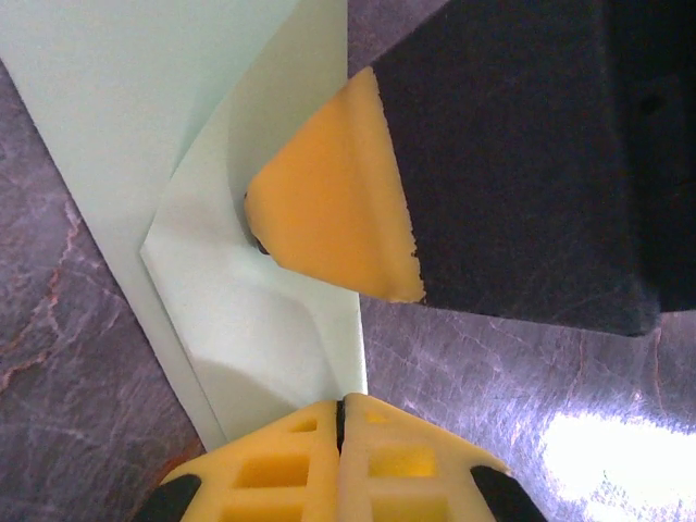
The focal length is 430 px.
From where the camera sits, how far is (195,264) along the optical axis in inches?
3.26

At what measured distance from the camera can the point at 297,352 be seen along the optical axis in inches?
3.65

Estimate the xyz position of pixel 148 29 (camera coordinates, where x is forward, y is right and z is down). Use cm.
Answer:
(8.3, -3.8, -4.6)

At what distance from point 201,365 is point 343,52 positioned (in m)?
0.084

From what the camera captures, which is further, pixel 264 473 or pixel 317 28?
pixel 317 28

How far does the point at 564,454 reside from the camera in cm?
14.3

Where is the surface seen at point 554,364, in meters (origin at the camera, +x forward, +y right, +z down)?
(0.146, 0.073, 0.035)

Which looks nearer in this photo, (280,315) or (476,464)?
(476,464)

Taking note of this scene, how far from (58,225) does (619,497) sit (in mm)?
199

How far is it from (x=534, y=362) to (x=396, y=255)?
0.330 feet

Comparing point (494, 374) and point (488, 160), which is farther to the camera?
point (494, 374)

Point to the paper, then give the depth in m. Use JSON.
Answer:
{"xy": [245, 327], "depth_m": 0.087}

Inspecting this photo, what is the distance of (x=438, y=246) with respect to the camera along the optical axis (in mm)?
62

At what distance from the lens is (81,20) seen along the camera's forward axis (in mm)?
77

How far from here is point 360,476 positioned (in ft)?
0.202

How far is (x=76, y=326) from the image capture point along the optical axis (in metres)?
0.072

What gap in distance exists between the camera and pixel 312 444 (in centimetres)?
7.2

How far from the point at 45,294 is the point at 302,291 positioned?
0.155ft
